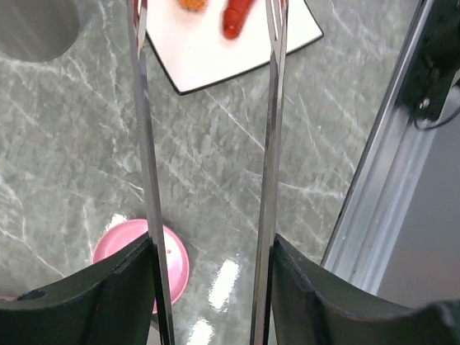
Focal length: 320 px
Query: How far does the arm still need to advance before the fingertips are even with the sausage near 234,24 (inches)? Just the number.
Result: 13.5
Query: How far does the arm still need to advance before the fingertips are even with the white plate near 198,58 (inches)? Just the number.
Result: 12.3
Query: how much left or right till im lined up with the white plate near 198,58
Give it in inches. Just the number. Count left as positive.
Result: +1.4
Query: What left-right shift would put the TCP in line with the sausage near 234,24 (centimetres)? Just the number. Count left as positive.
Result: -1.0
